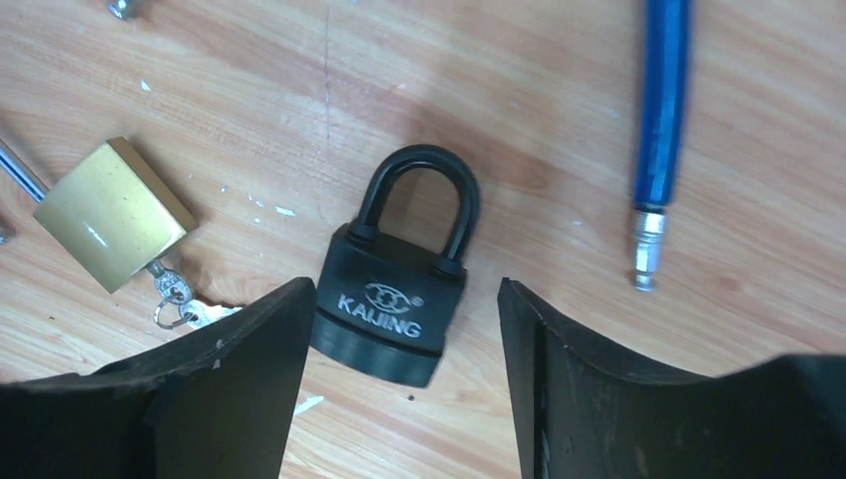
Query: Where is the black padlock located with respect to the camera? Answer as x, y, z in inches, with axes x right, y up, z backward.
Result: (-0.4, -0.7, -6.0)
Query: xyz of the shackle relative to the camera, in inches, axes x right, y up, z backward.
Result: (0.1, 1.1, -5.8)
